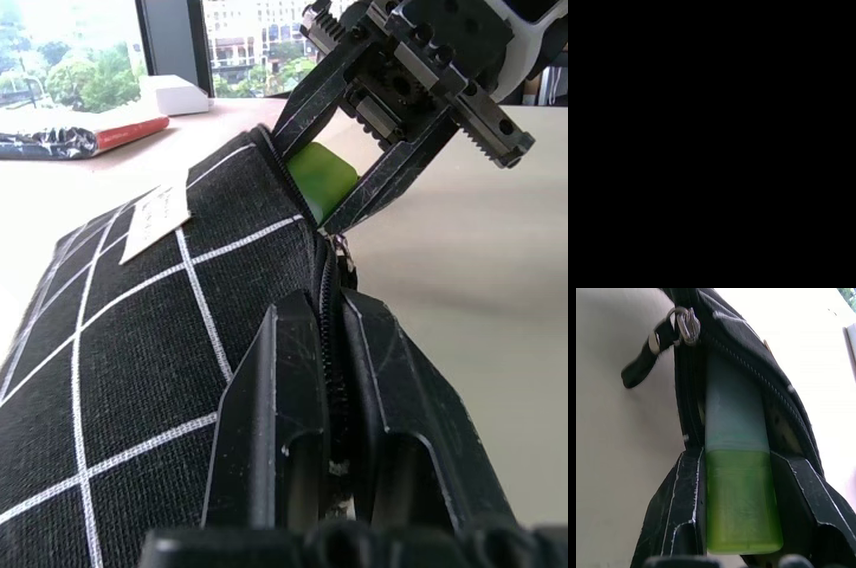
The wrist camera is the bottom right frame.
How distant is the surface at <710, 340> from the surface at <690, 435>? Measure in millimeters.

39 mm

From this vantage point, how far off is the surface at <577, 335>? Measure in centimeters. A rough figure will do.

13 cm

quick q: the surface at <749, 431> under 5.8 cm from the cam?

no

